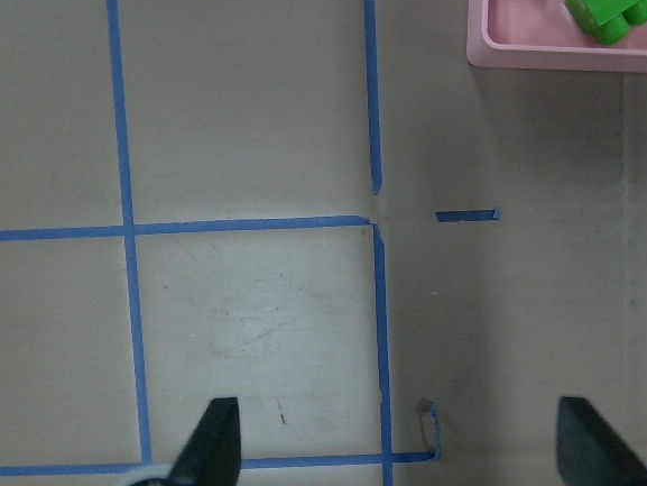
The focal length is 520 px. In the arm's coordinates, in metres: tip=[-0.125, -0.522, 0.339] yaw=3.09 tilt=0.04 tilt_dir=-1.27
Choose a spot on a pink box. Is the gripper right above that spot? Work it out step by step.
Pink box: at (521, 26)
Where the gripper would land: (379, 253)
Offset right in the image: about 0.132 m
Offset up in the image: about 0.213 m
Image right, in the arm's axes = (cos(yaw), sin(yaw)) = (cos(3.09), sin(3.09)) = (-0.999, 0.052)
Image up, in the arm's axes = (-sin(yaw), cos(yaw)) = (-0.052, -0.999)
Move = offset right * image right + offset up * image up = 0.132 * (-0.999, 0.052) + 0.213 * (-0.052, -0.999) = (-0.143, -0.206) m
Target = tip + move = (-0.125, -0.522) + (-0.143, -0.206) = (-0.268, -0.728) m
Distance to move = sqrt((-0.143)^2 + (-0.206)^2) = 0.251 m
Lined up (within 0.02 m)? 0.251 >= 0.02, so no
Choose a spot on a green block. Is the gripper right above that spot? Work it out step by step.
Green block: at (617, 0)
Where the gripper would land: (379, 253)
Offset right in the image: about 0.206 m
Offset up in the image: about 0.225 m
Image right, in the arm's axes = (cos(yaw), sin(yaw)) = (cos(3.09), sin(3.09)) = (-0.999, 0.052)
Image up, in the arm's axes = (-sin(yaw), cos(yaw)) = (-0.052, -0.999)
Move = offset right * image right + offset up * image up = 0.206 * (-0.999, 0.052) + 0.225 * (-0.052, -0.999) = (-0.217, -0.214) m
Target = tip + move = (-0.125, -0.522) + (-0.217, -0.214) = (-0.342, -0.736) m
Distance to move = sqrt((-0.217)^2 + (-0.214)^2) = 0.305 m
Lined up (within 0.02 m)? 0.305 >= 0.02, so no
